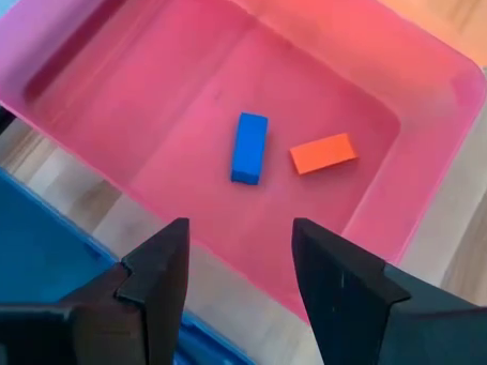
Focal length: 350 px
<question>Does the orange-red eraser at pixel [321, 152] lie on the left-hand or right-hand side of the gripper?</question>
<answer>right</answer>
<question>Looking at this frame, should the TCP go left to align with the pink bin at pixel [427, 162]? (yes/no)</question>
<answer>No.</answer>
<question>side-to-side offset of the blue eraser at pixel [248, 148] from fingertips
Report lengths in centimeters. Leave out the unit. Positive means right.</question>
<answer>+1.3</answer>
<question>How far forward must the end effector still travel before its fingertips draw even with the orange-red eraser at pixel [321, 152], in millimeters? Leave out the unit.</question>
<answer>143</answer>
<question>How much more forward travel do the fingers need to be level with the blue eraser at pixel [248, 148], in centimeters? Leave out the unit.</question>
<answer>14.0</answer>
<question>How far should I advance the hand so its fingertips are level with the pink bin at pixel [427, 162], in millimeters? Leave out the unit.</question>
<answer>109</answer>
